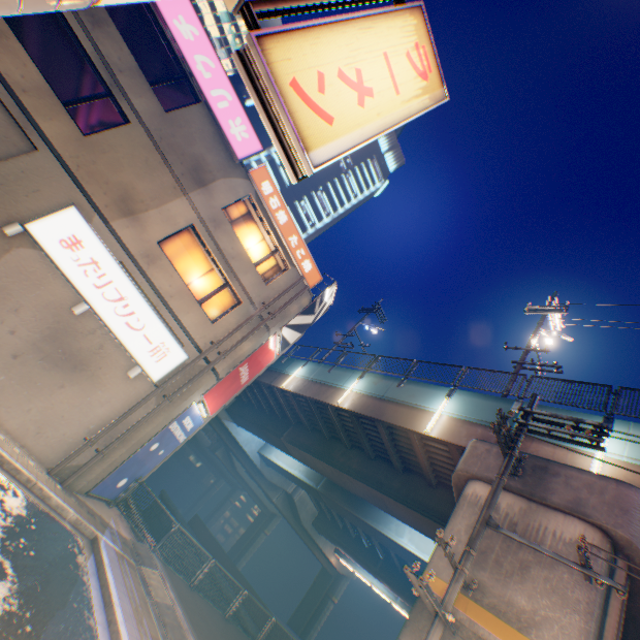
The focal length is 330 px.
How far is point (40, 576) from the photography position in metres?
6.27

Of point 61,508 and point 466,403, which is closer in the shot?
point 61,508

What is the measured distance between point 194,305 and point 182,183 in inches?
183

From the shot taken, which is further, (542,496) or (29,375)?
(29,375)

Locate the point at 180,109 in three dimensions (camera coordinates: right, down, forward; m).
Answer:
(-5.31, -7.95, 12.40)

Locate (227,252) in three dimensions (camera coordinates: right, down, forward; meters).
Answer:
(-3.86, -2.82, 13.72)

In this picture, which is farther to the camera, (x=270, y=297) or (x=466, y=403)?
(x=270, y=297)

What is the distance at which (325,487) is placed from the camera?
23833 millimetres

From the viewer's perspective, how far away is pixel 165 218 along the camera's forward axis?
39.9ft

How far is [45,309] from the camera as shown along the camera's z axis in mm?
10041

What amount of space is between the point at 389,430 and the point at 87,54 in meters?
18.1

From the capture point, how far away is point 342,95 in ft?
12.6

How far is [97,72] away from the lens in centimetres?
1083

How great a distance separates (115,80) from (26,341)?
900 centimetres

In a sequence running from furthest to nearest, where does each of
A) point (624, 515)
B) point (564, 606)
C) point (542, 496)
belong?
point (542, 496) → point (624, 515) → point (564, 606)

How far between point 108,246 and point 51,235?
5.02 ft

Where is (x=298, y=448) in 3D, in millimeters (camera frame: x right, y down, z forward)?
(-1333, 7971, 20554)

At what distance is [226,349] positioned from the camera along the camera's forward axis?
13.8 meters

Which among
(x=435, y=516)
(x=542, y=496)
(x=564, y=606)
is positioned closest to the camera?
(x=564, y=606)

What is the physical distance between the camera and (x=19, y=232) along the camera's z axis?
9387mm

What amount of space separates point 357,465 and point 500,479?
35.0 feet

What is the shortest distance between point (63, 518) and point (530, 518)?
40.1 feet

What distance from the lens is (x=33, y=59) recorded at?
10301mm
